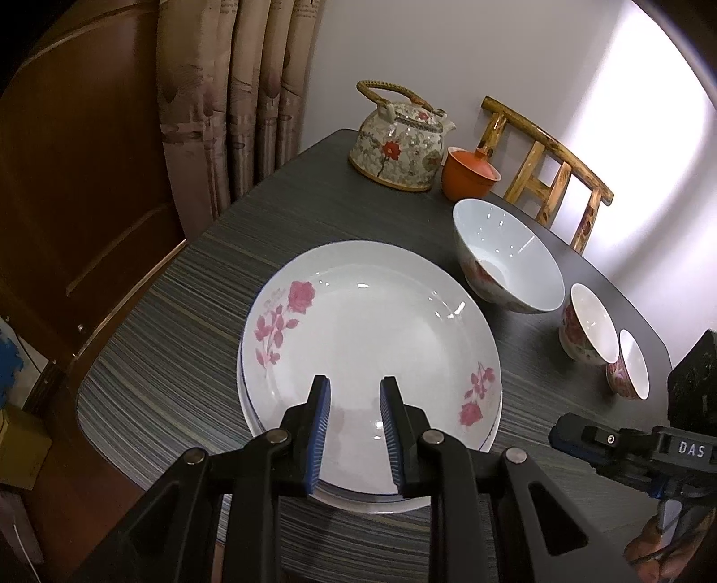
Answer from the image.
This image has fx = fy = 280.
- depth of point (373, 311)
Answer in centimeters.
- 20.2 centimeters.
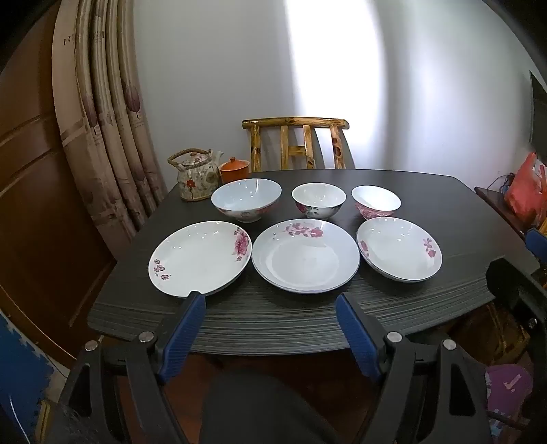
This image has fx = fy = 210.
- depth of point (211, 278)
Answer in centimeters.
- 32.1 centimeters.
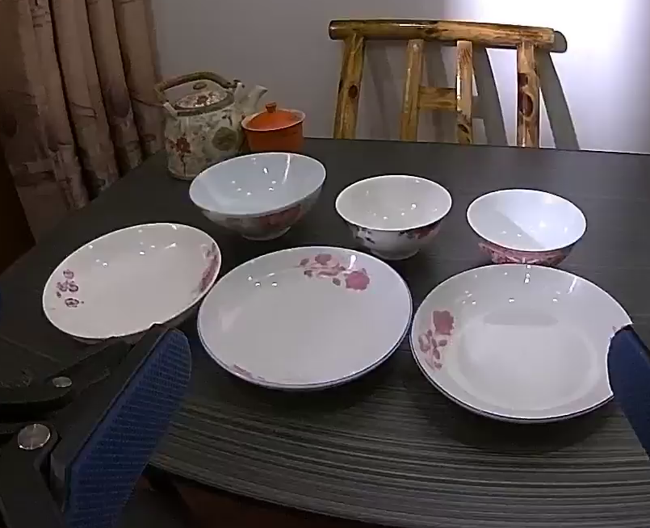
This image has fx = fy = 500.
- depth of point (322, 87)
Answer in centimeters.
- 94.7 centimeters.
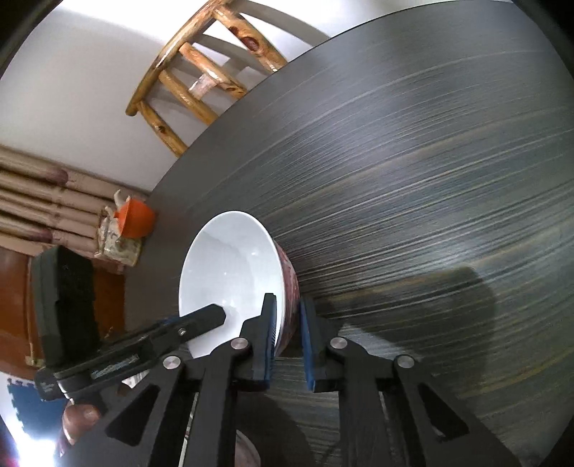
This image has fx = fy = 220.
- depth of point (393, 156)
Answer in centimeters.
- 12.6 centimeters.
